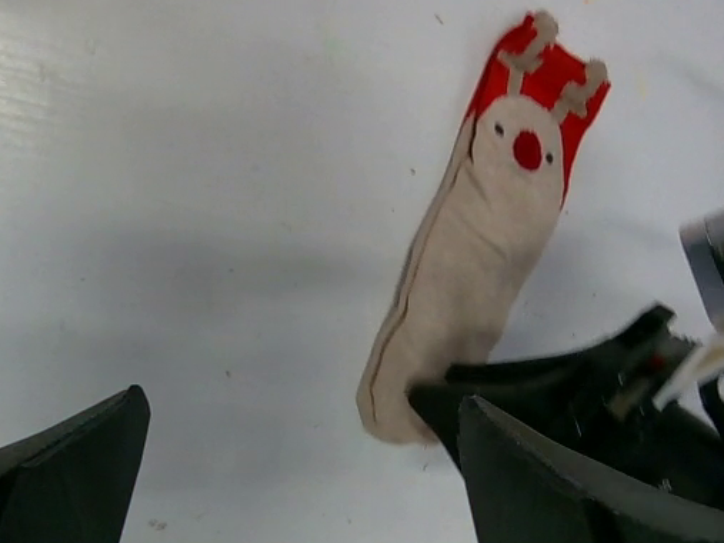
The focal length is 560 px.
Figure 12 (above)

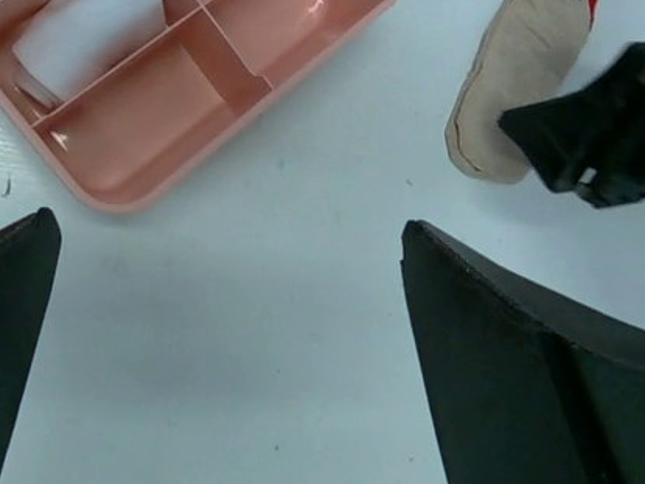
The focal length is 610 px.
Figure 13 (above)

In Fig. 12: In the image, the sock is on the right.
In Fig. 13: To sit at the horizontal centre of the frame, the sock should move left.
